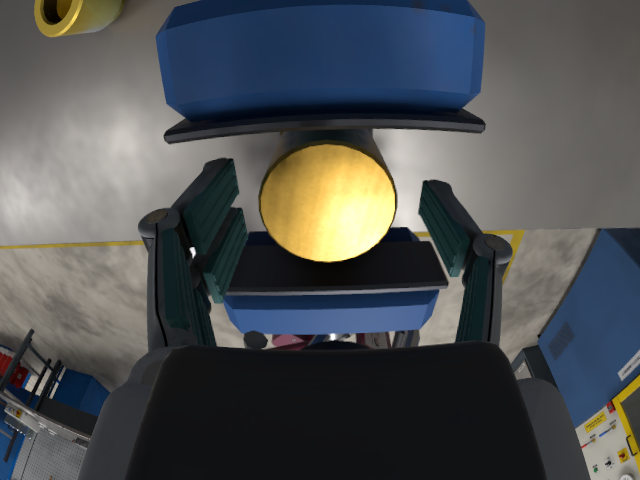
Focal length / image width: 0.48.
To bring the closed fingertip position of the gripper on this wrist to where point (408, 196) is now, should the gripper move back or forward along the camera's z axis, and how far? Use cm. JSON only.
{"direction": "forward", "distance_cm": 15.7}

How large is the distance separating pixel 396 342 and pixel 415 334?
0.038 metres

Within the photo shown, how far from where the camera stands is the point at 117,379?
2.492 m

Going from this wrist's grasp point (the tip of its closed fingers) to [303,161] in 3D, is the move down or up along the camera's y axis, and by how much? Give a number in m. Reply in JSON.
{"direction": "up", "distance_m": 0.018}

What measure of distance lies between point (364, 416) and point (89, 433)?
11.127 feet

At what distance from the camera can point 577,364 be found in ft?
4.533

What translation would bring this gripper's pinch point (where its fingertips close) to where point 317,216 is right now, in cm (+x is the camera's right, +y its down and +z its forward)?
(-0.6, 0.3, 0.2)

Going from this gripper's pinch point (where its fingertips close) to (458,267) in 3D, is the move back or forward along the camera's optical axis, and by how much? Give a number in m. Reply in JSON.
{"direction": "back", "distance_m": 0.028}

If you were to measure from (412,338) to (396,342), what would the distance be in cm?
4.0

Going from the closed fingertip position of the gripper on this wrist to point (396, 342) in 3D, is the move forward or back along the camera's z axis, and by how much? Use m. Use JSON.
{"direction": "forward", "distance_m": 0.150}

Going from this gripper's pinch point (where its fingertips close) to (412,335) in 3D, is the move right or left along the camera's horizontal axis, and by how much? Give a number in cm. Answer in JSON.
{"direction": "right", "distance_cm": 7.6}

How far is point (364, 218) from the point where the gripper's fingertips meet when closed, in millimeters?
16

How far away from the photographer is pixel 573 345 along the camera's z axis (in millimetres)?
1456

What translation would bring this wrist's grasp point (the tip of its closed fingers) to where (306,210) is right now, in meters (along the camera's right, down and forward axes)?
(-0.011, 0.000, 0.000)

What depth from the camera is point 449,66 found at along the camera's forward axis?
0.090 meters

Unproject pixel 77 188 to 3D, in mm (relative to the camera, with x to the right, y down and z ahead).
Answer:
(-290, -62, 280)

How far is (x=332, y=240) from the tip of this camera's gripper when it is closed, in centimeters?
1.6

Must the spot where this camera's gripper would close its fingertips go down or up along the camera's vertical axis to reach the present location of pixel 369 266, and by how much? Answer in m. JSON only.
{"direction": "down", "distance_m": 0.028}

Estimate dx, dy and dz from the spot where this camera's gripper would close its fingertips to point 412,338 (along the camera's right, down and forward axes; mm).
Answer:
(75, 98, 113)

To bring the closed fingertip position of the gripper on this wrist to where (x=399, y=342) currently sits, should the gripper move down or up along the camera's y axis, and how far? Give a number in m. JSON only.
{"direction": "down", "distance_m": 0.113}
